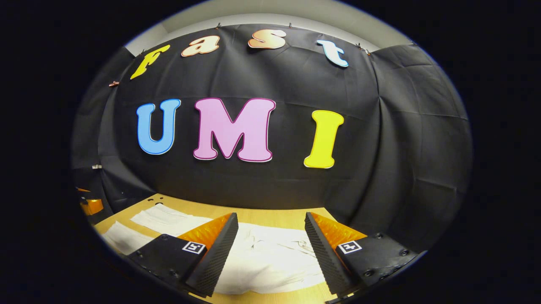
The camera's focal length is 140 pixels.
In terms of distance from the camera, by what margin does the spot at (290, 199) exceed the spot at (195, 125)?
Approx. 17.4cm
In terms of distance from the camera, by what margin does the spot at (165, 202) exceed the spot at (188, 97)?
Approx. 10.4cm
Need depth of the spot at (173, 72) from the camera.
Approx. 40.0cm
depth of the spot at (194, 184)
Approx. 60.9cm
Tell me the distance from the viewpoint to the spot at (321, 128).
Approx. 58.4cm
